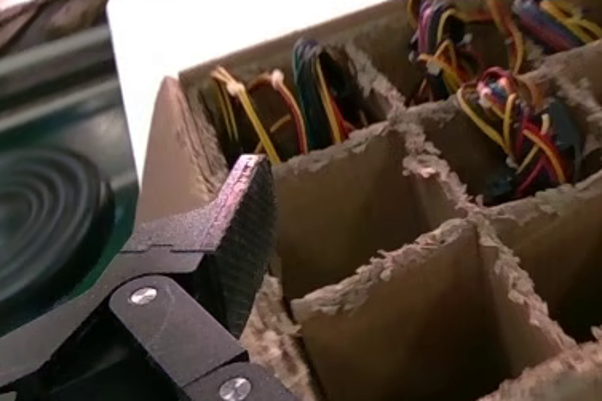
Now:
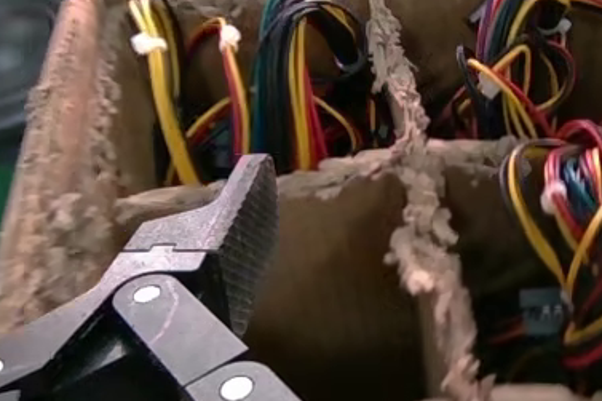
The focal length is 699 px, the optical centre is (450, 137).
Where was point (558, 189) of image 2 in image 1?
[486, 91]
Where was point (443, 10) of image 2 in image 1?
[389, 47]
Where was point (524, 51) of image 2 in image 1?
[448, 46]
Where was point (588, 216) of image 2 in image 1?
[505, 99]
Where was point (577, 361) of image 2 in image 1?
[524, 185]
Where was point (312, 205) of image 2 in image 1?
[350, 161]
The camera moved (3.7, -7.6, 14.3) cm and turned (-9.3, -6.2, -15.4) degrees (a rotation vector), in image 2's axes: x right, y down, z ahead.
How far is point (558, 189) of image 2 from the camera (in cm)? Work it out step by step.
Same point in image 1: (486, 91)
Lens distortion: small
Without the rotation = (486, 91) rotated by (9.3, 6.2, 15.4) degrees = (590, -3)
Parallax in y = -3 - 189 = -192 px
Pixels from centre = -3 - 137 = -140 px
Depth = (focal length · move down - pixels from centre · move ahead) / parallax = (699 · (-7.6) - (-140) · 14.3) / (-192) = (-5312.4 - (-2002)) / (-192) = -3310.4 / (-192) = 17.2 cm
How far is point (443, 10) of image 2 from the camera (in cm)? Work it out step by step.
Same point in image 1: (389, 47)
Lens distortion: small
Without the rotation = (389, 47) rotated by (9.3, 6.2, 15.4) degrees = (506, -74)
Parallax in y = -74 - 10 = -84 px
Pixels from centre = -74 - 137 = -211 px
Depth = (focal length · move down - pixels from centre · move ahead) / parallax = (699 · (-7.6) - (-211) · 14.3) / (-84) = (-5312.4 - (-3017.3)) / (-84) = -2295.1 / (-84) = 27.3 cm
